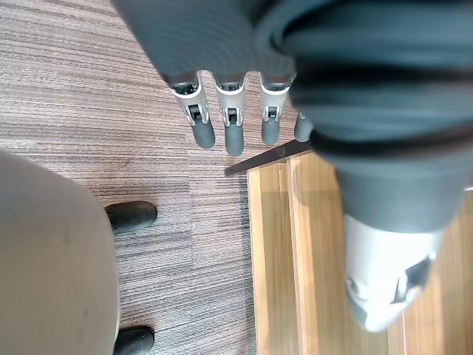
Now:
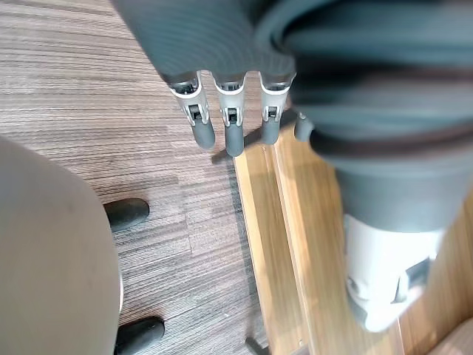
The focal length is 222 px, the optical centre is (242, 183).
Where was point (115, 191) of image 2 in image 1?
[126, 192]
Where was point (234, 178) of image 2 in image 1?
[245, 193]
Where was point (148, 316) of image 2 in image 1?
[139, 325]
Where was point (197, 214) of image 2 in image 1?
[204, 225]
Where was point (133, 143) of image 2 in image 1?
[150, 148]
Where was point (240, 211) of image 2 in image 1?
[247, 228]
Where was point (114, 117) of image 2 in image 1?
[136, 121]
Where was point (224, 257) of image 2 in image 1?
[224, 274]
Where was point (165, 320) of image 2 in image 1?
[156, 332]
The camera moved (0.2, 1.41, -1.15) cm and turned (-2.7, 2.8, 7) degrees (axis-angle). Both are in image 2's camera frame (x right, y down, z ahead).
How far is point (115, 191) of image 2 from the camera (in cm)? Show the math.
Match in image 1: (126, 192)
Lens distortion: small
Without the rotation = (126, 192) rotated by (2.7, -2.8, -7) degrees = (114, 197)
Parallax in y = 197 - 191 = 6 px, too small to triangulate
Estimated depth: about 49.9 cm
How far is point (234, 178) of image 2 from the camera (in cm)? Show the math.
Match in image 1: (245, 193)
Lens distortion: small
Without the rotation = (245, 193) rotated by (2.7, -2.8, -7) degrees = (235, 183)
Parallax in y = 183 - 178 = 5 px, too small to triangulate
Estimated depth: about 63.1 cm
